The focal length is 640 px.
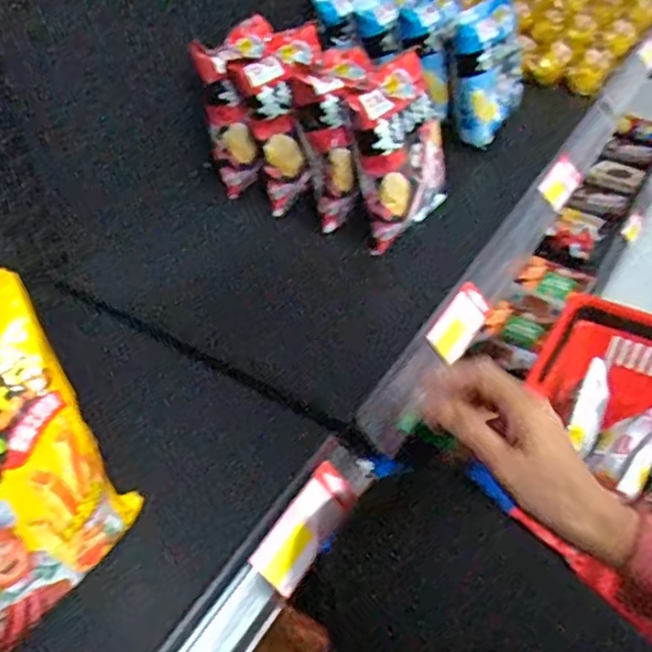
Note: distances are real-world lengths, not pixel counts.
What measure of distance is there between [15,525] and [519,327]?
765 millimetres

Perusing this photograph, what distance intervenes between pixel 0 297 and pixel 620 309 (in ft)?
2.349

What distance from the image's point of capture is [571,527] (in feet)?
1.318

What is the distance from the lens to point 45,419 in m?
0.357

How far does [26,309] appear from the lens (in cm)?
36.1

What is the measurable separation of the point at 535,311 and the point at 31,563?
794 millimetres

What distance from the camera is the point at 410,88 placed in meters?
0.620

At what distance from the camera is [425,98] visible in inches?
24.56

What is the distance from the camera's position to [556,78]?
2.930ft

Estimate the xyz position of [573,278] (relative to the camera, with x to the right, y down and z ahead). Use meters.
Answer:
(0.389, -0.074, 1.005)

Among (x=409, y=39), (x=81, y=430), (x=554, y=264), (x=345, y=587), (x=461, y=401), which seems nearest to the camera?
(x=81, y=430)

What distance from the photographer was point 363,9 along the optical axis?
76.0 cm

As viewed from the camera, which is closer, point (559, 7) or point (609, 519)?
point (609, 519)

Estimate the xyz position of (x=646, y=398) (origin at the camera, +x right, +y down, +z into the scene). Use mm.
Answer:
(430, 98, 859)

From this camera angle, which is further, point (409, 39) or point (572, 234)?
point (572, 234)

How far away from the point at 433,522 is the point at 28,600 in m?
0.298

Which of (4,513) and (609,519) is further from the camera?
(609,519)

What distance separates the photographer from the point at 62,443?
14.32 inches

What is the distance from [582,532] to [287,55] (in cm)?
51.4

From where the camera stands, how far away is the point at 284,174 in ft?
2.204

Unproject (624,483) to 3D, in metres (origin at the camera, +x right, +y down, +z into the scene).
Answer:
(0.349, 0.184, 0.746)

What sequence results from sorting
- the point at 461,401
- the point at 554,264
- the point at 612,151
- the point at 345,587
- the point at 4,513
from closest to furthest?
the point at 4,513 < the point at 461,401 < the point at 345,587 < the point at 554,264 < the point at 612,151

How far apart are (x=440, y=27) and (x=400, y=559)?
23.48 inches
